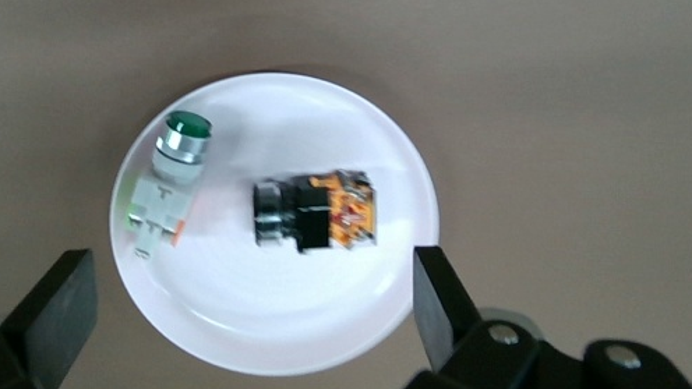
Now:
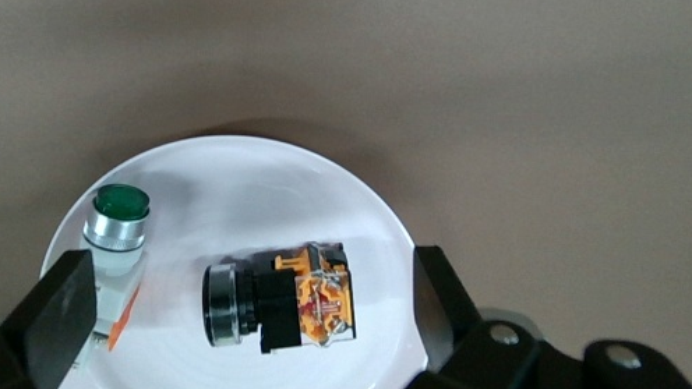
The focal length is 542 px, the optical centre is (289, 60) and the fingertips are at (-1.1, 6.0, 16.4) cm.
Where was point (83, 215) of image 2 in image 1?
[154, 137]
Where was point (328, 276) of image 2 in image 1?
[357, 192]
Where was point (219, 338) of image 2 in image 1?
[264, 239]
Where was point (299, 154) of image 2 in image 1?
[337, 93]
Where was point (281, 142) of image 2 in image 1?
[322, 81]
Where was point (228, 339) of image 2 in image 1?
[271, 241]
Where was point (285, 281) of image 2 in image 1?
[321, 196]
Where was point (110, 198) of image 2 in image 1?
[182, 119]
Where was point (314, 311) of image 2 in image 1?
[343, 221]
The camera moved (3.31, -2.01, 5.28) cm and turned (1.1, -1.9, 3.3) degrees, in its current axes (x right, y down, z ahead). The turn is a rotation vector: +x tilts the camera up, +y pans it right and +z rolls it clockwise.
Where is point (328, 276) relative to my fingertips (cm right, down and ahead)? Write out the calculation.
In image 1: (357, 192)
Lens distortion: small
Corrected for the turn = (357, 192) rotated by (-1.1, 1.9, -3.3) degrees = (384, 199)
Disparity in y = 199 - 276 = -77 px
Pixels from centre = 199 - 60 = 139 px
Depth = (focal length * move down - pixels from centre * move ahead) / disparity = (542 * (-2.01) - 139 * 5.28) / (-77) = (-1089.42 - 733.92) / (-77) = -1823.34 / (-77) = 23.7 cm
Right of the camera = (x - centre x) * depth / focal length = (328 - 289) * 23.7 / 542 = 1.7 cm
Down from the camera = (y - centre y) * depth / focal length = (276 - 60) * 23.7 / 542 = 9.4 cm
From the fingertips = (right, down, depth) - fingertips = (1.7, 9.4, 23.7) - (-1.1, 6.0, 16.4) = (2.8, 3.4, 7.3) cm
Between the fingers? no
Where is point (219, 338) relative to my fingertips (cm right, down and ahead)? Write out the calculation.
In image 1: (264, 239)
Lens distortion: small
Corrected for the turn = (264, 239) rotated by (-1.1, 1.9, -3.3) degrees = (293, 251)
Disparity in y = 251 - 338 = -87 px
Pixels from centre = 251 - 60 = 191 px
Depth = (focal length * move down - pixels from centre * move ahead) / disparity = (542 * (-2.01) - 191 * 5.28) / (-87) = (-1089.42 - 1008.48) / (-87) = -2097.9 / (-87) = 24.1 cm
Right of the camera = (x - centre x) * depth / focal length = (219 - 289) * 24.1 / 542 = -3.1 cm
Down from the camera = (y - centre y) * depth / focal length = (338 - 60) * 24.1 / 542 = 12.4 cm
From the fingertips = (right, down, depth) - fingertips = (-3.1, 12.4, 24.1) - (-1.1, 6.0, 16.4) = (-2.0, 6.4, 7.7) cm
Between the fingers? no
